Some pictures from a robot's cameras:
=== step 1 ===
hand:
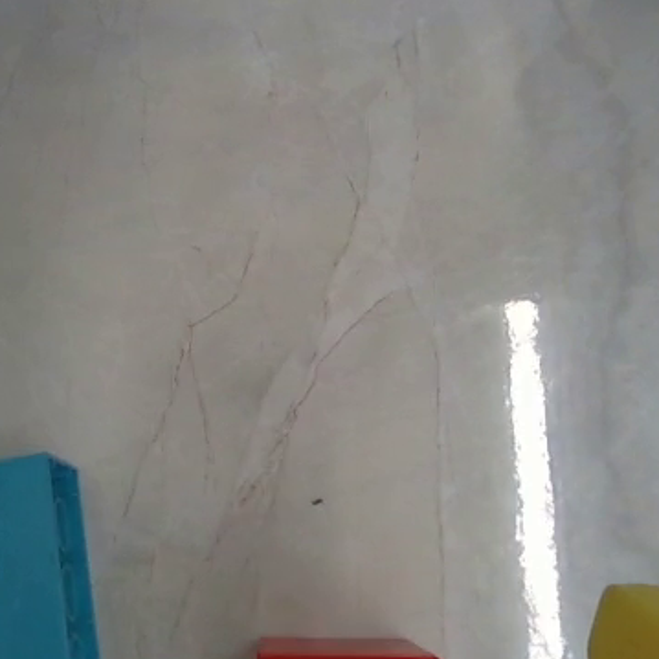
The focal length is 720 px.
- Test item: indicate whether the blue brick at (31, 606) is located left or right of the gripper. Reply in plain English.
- Pretty sure it's left.
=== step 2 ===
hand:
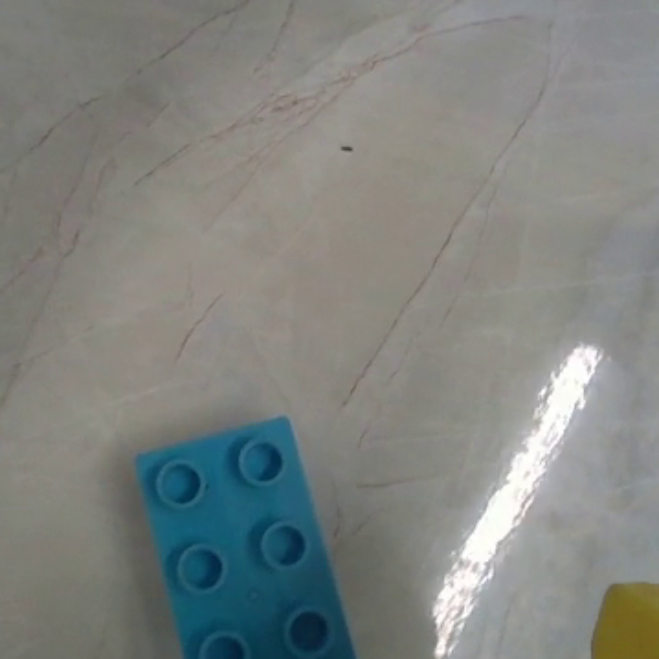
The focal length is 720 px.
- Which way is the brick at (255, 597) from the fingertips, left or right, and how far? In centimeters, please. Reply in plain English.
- Approximately 0.5 cm right.
